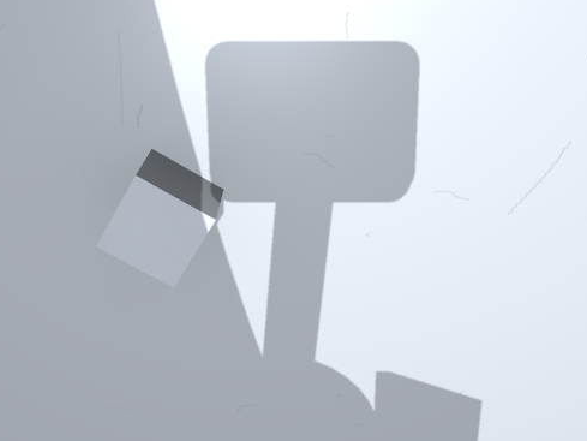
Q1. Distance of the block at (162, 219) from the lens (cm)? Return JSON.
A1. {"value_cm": 22.8}

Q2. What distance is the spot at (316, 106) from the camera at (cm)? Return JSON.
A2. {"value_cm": 24.2}

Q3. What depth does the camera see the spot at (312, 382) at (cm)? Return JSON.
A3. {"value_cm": 28.1}

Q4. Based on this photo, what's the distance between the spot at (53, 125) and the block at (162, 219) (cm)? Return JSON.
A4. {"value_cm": 5.1}

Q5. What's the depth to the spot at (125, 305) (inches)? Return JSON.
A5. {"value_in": 10.6}

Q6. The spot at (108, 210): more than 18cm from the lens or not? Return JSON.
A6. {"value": true}

